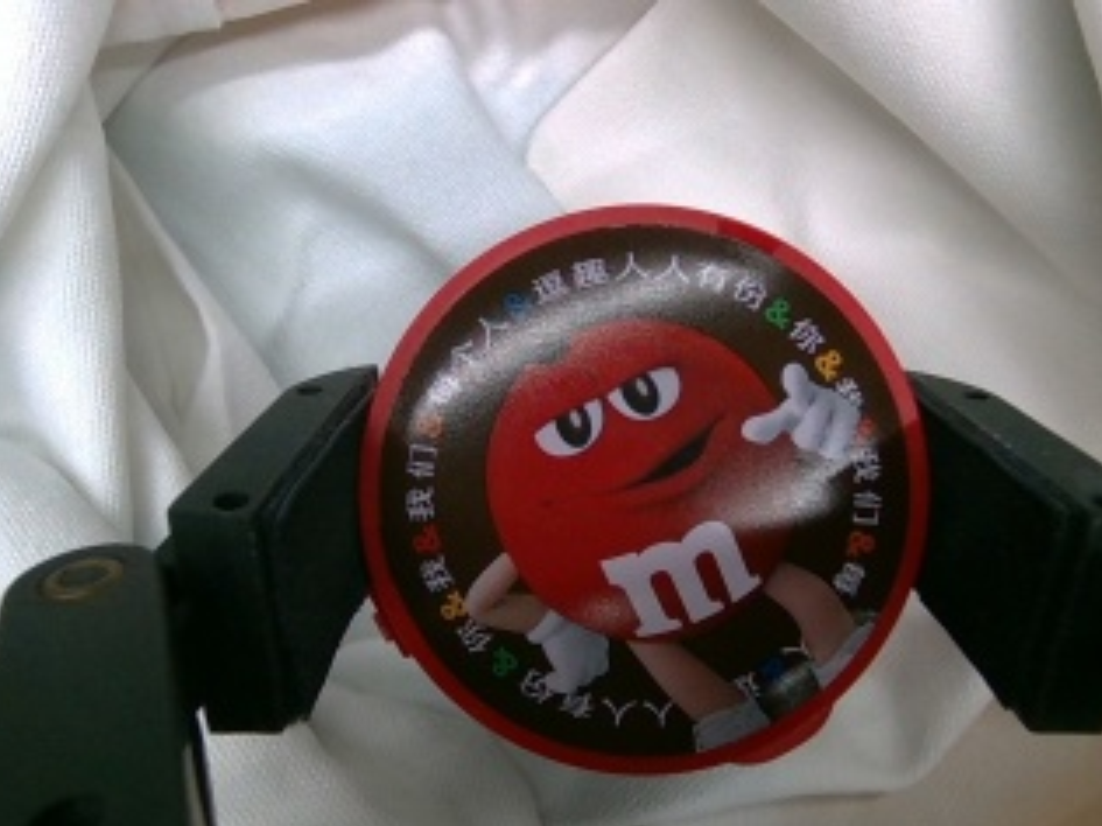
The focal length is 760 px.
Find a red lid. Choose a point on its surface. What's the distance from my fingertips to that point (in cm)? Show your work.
Where the fingertips would meet: pixel (652, 433), depth ≈ 11.2 cm
Red lid: pixel (648, 484), depth ≈ 8.0 cm
Ahead = object depth - fingertip depth = 8.0 - 11.2 = -3.2 cm
Right of the fingertips ≈ -0.3 cm
Down from the fingertips ≈ 0.5 cm
Distance = √(ahead² + right² + down²) = √((-3.2)² + (-0.3)² + 0.5²) = 3.3 cm
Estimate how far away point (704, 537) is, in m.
0.080
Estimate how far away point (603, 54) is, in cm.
16.6
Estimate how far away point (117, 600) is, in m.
0.064
